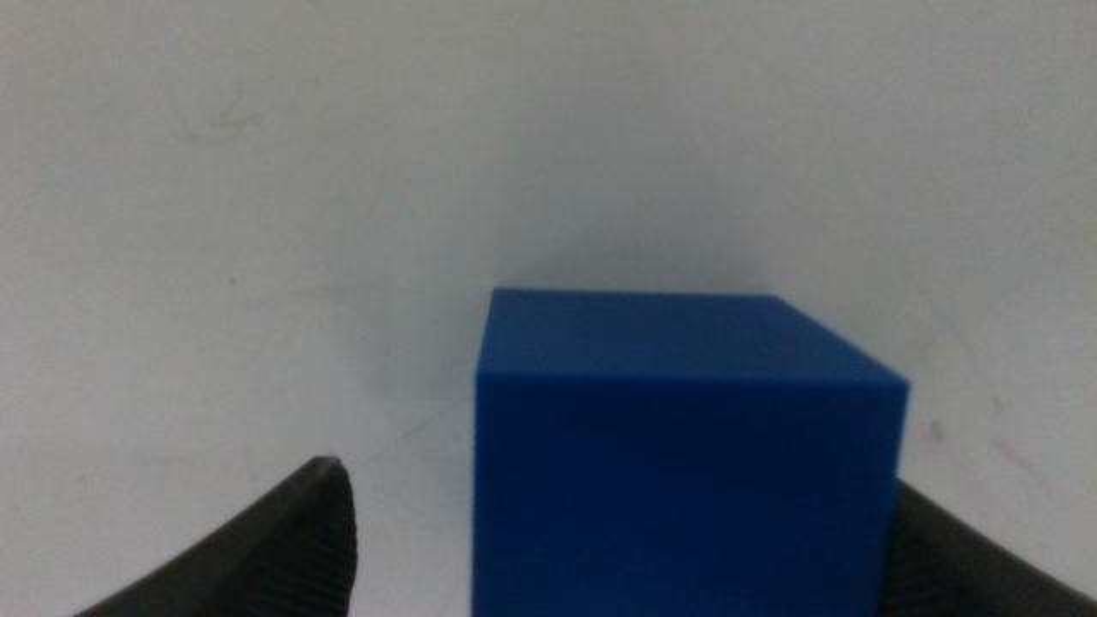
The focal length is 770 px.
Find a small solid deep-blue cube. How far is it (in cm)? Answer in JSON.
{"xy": [691, 422], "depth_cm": 9.6}
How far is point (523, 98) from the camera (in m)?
0.136
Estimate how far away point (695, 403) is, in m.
0.095
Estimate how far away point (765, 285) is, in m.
0.144
